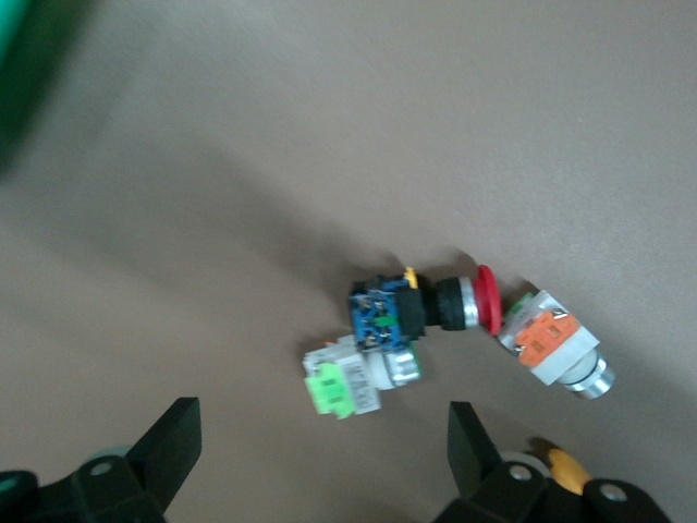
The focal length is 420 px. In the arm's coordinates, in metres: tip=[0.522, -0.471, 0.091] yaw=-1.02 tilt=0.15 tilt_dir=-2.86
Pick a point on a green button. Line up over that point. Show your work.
Green button: pixel (346, 381)
Spot straight below the gripper: (339, 342)
Offset right in the picture ~ 0.004 m
Offset up in the picture ~ -0.018 m
Picture right, in the arm's axes = (cos(yaw), sin(yaw)) = (cos(-1.02), sin(-1.02)) = (0.523, -0.852)
Picture up, in the arm's axes = (-sin(yaw), cos(yaw)) = (0.852, 0.523)
Move = offset right * picture right + offset up * picture up = 0.004 * (0.523, -0.852) + (-0.018) * (0.852, 0.523) = (-0.013, -0.013) m
New position = tip + move = (0.522, -0.471) + (-0.013, -0.013) = (0.509, -0.484) m
Length of the move = sqrt((-0.013)**2 + (-0.013)**2) = 0.018 m
Lined up before moving (within 0.02 m)? 0.018 < 0.02, so yes
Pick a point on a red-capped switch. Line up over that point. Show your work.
Red-capped switch: pixel (430, 309)
Spot straight below the gripper: (339, 342)
Offset right in the picture ~ 0.049 m
Offset up in the picture ~ 0.024 m
Picture right, in the arm's axes = (cos(yaw), sin(yaw)) = (cos(-1.02), sin(-1.02)) = (0.523, -0.852)
Picture up, in the arm's axes = (-sin(yaw), cos(yaw)) = (0.852, 0.523)
Move = offset right * picture right + offset up * picture up = 0.049 * (0.523, -0.852) + 0.024 * (0.852, 0.523) = (0.046, -0.029) m
New position = tip + move = (0.522, -0.471) + (0.046, -0.029) = (0.568, -0.500) m
Length of the move = sqrt(0.046**2 + (-0.029)**2) = 0.054 m
Lined up before moving (within 0.02 m)? 0.054 >= 0.02, so no
